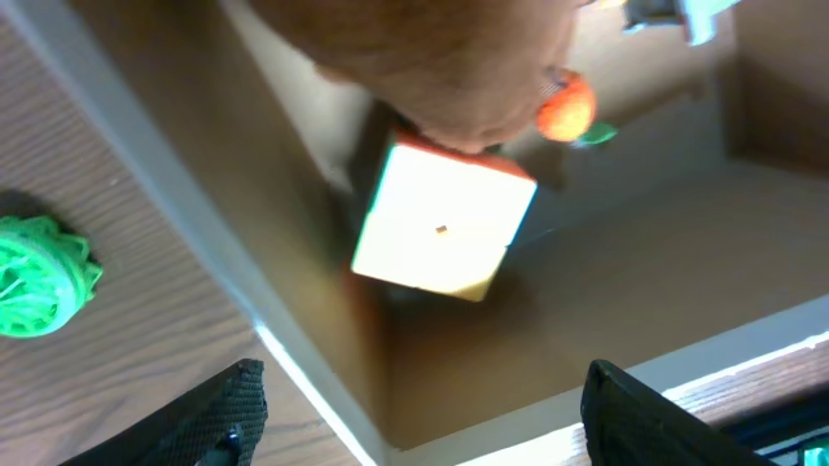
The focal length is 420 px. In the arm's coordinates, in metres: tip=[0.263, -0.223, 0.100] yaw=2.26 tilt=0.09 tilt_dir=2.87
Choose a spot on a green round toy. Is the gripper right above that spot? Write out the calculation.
Green round toy: pixel (49, 276)
Spot straight below the gripper: (402, 260)
Error right in the picture ≈ -0.147 m
Error up in the picture ≈ -0.018 m
Picture right, in the arm's axes = (cos(yaw), sin(yaw)) = (cos(2.26), sin(2.26)) = (-0.636, 0.772)
Picture up, in the arm's axes = (-sin(yaw), cos(yaw)) = (-0.772, -0.636)
Move = error right * picture right + error up * picture up = -0.147 * (-0.636, 0.772) + (-0.018) * (-0.772, -0.636) = (0.107, -0.102) m
Goal = tip + move = (0.263, -0.223) + (0.107, -0.102) = (0.370, -0.325) m
Length of the move = sqrt(0.107^2 + (-0.102)^2) = 0.148 m
Lined up (within 0.02 m)? 0.148 >= 0.02, so no
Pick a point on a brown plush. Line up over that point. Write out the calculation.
Brown plush: pixel (456, 58)
Spot straight below the gripper: (402, 260)
Error right in the picture ≈ 0.013 m
Error up in the picture ≈ 0.067 m
Picture right, in the arm's axes = (cos(yaw), sin(yaw)) = (cos(2.26), sin(2.26)) = (-0.636, 0.772)
Picture up, in the arm's axes = (-sin(yaw), cos(yaw)) = (-0.772, -0.636)
Move = error right * picture right + error up * picture up = 0.013 * (-0.636, 0.772) + 0.067 * (-0.772, -0.636) = (-0.060, -0.033) m
Goal = tip + move = (0.263, -0.223) + (-0.060, -0.033) = (0.203, -0.256) m
Length of the move = sqrt((-0.060)^2 + (-0.033)^2) = 0.068 m
Already lined up (within 0.02 m)? 0.068 >= 0.02, so no
